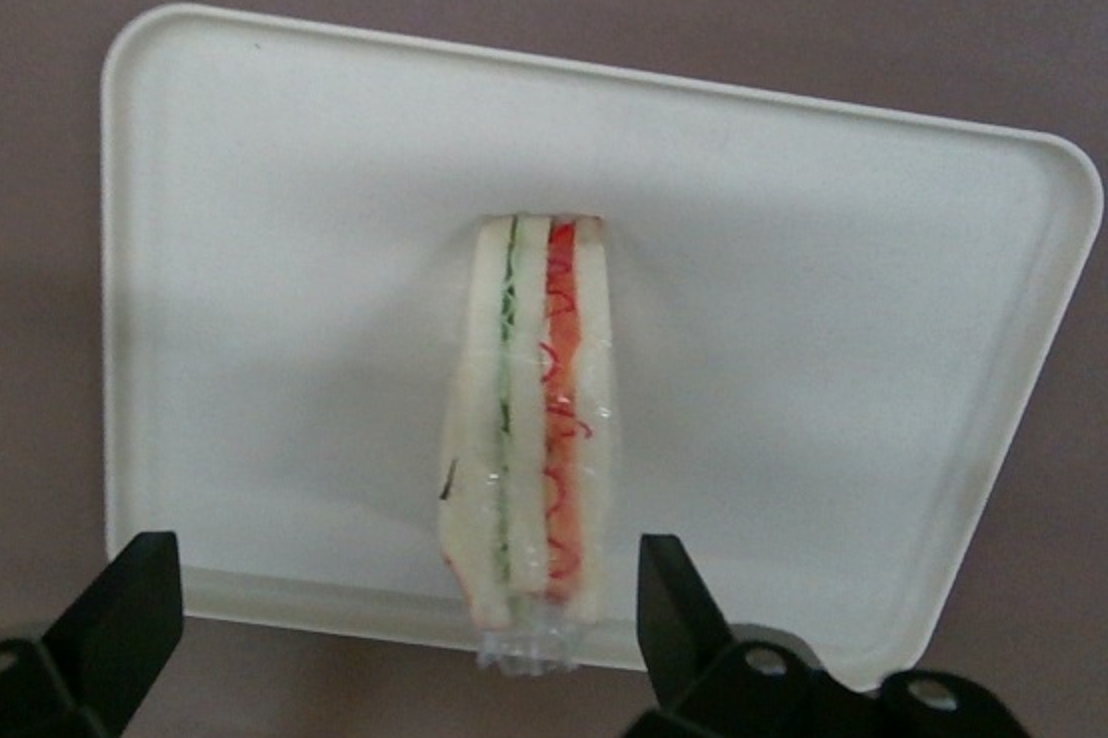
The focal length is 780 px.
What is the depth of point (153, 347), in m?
0.324
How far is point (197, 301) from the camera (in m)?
0.318
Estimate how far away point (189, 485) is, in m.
0.345
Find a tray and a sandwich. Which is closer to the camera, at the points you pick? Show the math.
Tray: at (271, 203), depth ~ 30.5 cm
Sandwich: at (533, 415), depth ~ 25.0 cm
Comparison: 25.0 < 30.5
Closer: sandwich
